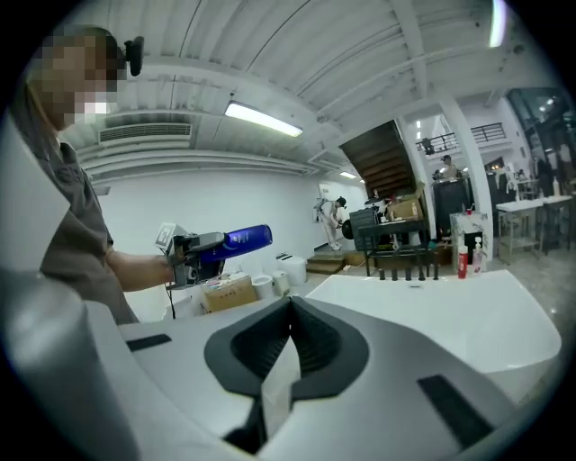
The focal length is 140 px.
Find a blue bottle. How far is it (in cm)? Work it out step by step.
Pixel: (245, 240)
Edges: (232, 232), (238, 255)
Size in the image = √((238 - 232)² + (255 - 232)²) = 24 px
Actual size ≈ 5.0 cm
Distance = focal length × actual size / size in the image = 140 × 5.0 / 24 = 29.2 cm
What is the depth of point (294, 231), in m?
3.360
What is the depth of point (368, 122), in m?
1.906
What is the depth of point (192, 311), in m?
1.593
